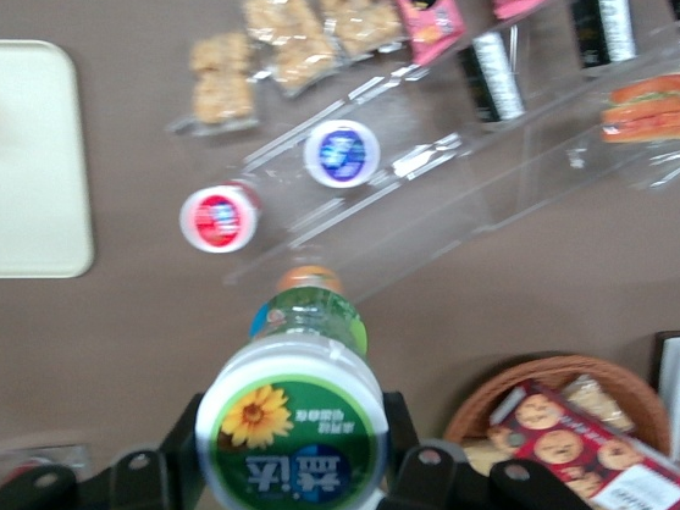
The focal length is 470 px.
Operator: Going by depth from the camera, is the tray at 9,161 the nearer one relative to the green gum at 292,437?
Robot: nope
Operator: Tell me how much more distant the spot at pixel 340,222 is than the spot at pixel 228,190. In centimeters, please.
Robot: The spot at pixel 340,222 is farther from the camera than the spot at pixel 228,190 by 17.9 centimeters.
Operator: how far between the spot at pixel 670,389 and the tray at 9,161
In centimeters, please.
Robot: The spot at pixel 670,389 and the tray at 9,161 sit about 84.8 centimeters from each other.
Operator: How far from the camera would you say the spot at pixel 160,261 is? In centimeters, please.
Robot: The camera's distance to the spot at pixel 160,261 comes out to 56.2 centimeters.
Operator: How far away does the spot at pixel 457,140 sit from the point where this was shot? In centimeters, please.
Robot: In this image, the depth of the spot at pixel 457,140 is roughly 54.6 centimeters.
